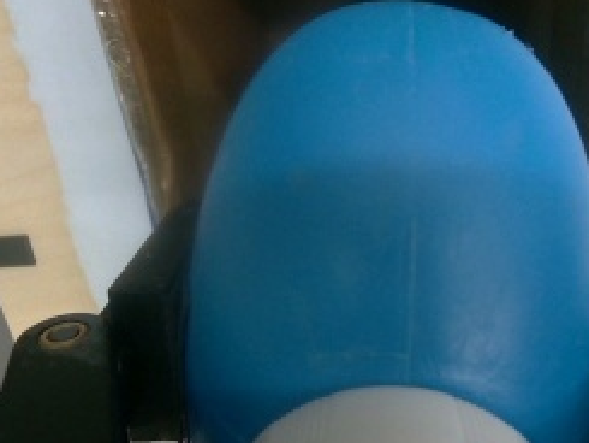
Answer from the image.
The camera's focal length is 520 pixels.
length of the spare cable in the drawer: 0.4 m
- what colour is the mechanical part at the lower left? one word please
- black
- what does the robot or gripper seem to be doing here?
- handling a plastic object, it seems
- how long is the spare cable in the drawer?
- the spare cable is 0.4 m long.
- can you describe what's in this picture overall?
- a big, smooth, rounded blue plastic object fills most of the view, with a pale grey rounded shape at the bottom. a black mechanical part with a round fastener sits at the lower left. behind them there's a brown area, a whitish strip and a light wood-like surface along the left side.
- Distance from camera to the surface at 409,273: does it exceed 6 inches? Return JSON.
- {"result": false}
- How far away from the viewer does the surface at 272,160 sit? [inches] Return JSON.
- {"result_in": 2.8}
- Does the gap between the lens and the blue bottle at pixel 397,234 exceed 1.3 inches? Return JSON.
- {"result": true}
